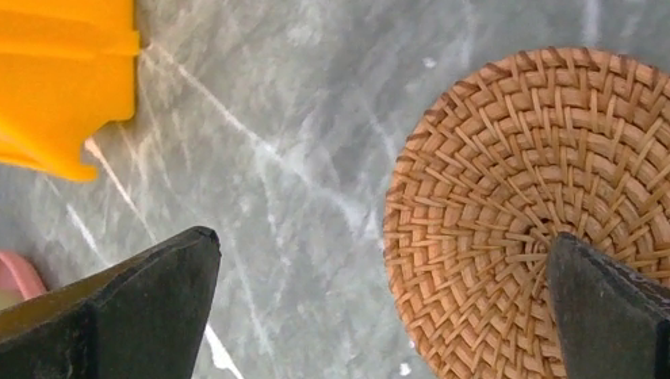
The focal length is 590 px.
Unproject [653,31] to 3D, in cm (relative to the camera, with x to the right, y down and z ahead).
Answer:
(7.7, -3.8, 13.2)

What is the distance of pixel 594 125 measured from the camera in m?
0.134

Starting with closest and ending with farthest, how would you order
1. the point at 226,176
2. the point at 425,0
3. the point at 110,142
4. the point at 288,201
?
the point at 425,0 → the point at 288,201 → the point at 226,176 → the point at 110,142

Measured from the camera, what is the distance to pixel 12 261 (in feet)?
1.076

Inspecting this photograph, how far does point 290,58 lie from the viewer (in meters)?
0.208

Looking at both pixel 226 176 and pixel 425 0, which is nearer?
pixel 425 0

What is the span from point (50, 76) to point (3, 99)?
19 mm

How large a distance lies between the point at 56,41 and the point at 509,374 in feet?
0.649

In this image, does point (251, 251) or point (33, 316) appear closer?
point (33, 316)

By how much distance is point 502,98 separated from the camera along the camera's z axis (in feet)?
0.488

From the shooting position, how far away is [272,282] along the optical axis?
224 millimetres

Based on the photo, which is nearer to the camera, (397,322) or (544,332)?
(544,332)

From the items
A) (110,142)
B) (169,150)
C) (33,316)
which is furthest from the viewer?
(110,142)

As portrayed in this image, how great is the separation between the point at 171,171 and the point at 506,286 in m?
0.158

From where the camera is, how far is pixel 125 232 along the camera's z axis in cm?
28.3

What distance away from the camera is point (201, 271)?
0.469 ft

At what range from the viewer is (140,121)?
0.268m

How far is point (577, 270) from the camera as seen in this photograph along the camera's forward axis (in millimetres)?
120

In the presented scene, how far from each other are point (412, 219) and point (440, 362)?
42 millimetres

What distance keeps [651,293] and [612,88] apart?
0.057 meters

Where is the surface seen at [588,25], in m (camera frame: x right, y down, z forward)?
(0.065, -0.042, 0.142)

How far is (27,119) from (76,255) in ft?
0.356

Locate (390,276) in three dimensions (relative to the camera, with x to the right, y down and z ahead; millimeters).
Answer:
(17, 26, 176)
